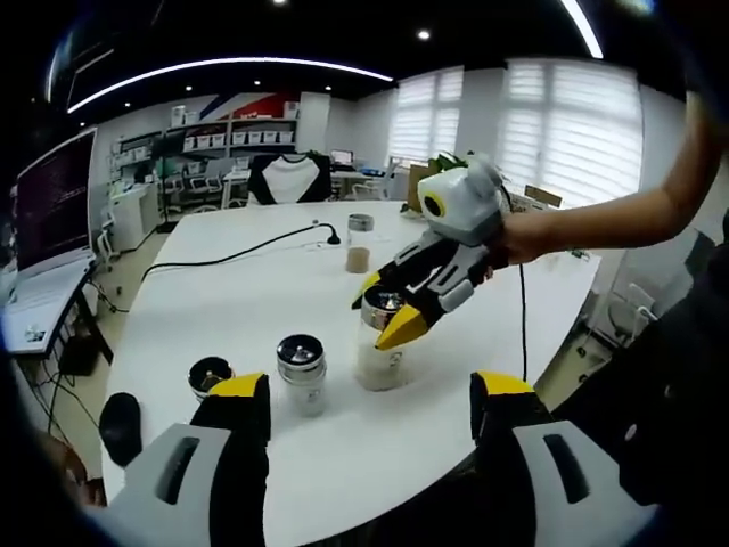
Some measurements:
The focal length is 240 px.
Prompt: Work out whether the surface at (412,115) or the surface at (533,132) is the more distant one.
Response: The surface at (412,115)

Prompt: The small jar seen at (302,370): more than 40 cm from the lens or not? Return a boolean.
Response: False

Prompt: Looking at this photo, would you say the dish seen at (210,374) is nearer to the camera than the surface at (341,221)? Return a boolean.
Response: True

Prompt: Checking: how far is the surface at (507,279) from my camera right now? Answer in centimeters.
Response: 59.5 cm

Prompt: Find out if the surface at (391,131) is farther than 560 cm from the camera
Return a boolean.
Response: False

Prompt: The surface at (182,214): less than 500 cm from camera? Return a boolean.
Response: True

